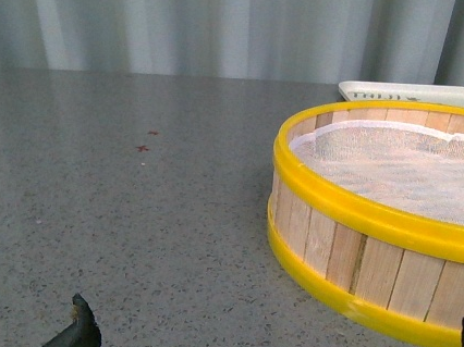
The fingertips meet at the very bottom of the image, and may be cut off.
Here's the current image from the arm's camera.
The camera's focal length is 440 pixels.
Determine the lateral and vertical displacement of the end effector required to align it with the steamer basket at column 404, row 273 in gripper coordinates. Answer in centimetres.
6.9 right; 4.5 down
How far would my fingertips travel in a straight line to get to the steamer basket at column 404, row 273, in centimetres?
12.1
